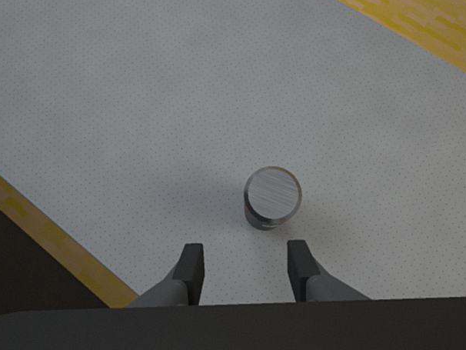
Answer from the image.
What lateral offset separates the point at (176,141) from the gripper's fingertips, in cm?
Answer:
left 9 cm
What lateral and vertical jog brings the TCP onto the line toward the point at (51,96), in cm?
Answer:
left 28 cm, up 8 cm
Teleop question: on the wrist feed, do I drive up or down to aim at the point at (176,141)?
Answer:
up
quick check: the can left or right of the tool tip
Answer:
right
